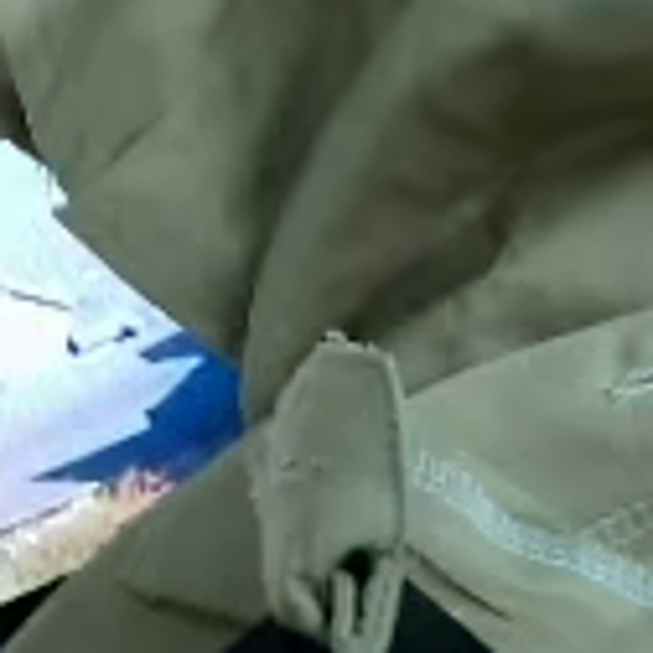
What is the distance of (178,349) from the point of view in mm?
311

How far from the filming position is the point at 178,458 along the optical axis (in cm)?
31.9

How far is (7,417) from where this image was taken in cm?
29.6

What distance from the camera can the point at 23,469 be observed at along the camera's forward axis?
0.988 ft

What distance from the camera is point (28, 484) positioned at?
0.303m

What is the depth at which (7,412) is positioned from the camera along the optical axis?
296mm

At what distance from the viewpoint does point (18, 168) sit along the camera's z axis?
0.923 ft

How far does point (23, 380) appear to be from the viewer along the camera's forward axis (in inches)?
11.63

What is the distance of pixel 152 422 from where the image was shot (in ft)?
1.028
